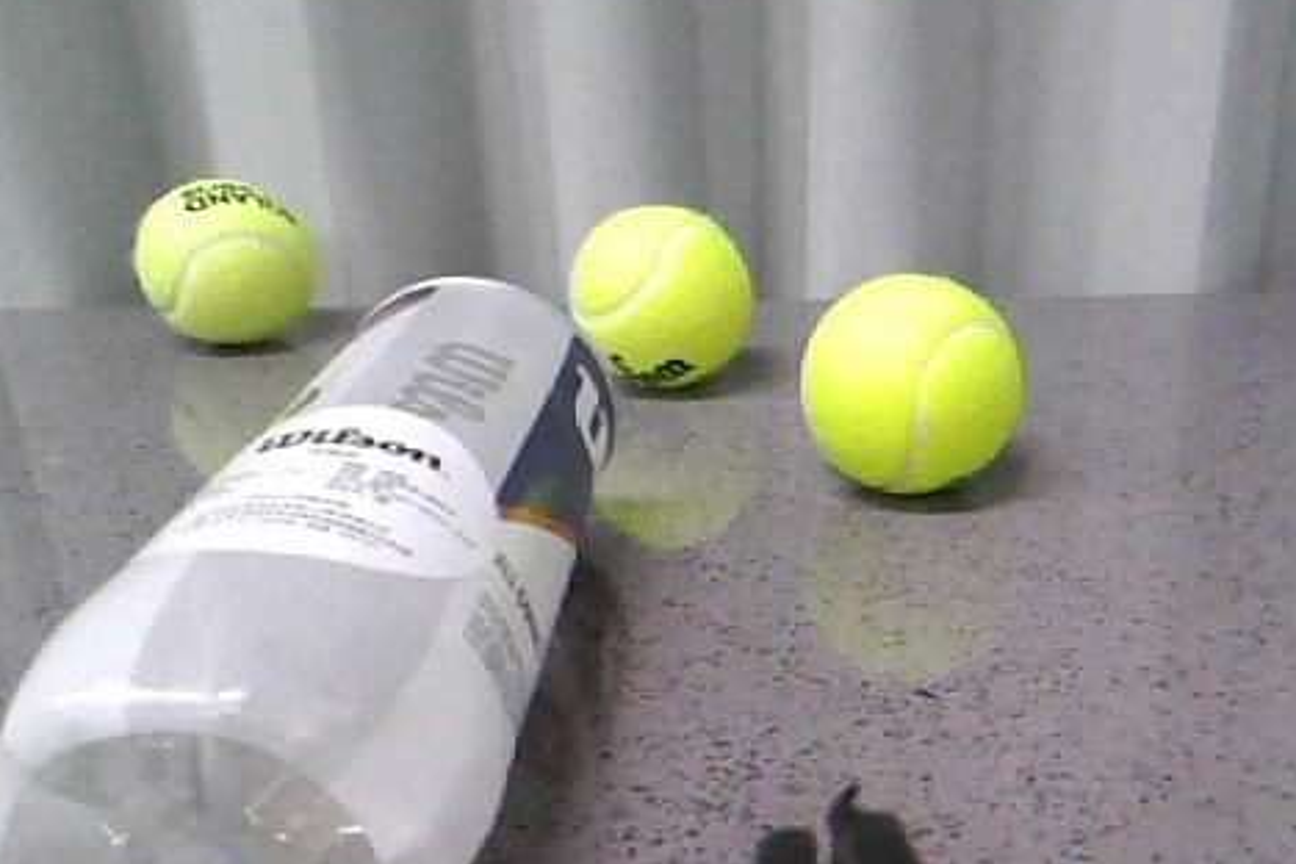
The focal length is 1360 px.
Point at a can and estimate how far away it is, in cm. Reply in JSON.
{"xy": [322, 649], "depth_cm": 20.9}
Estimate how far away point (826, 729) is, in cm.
30.1
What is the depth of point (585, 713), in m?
0.309
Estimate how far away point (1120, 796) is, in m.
0.279
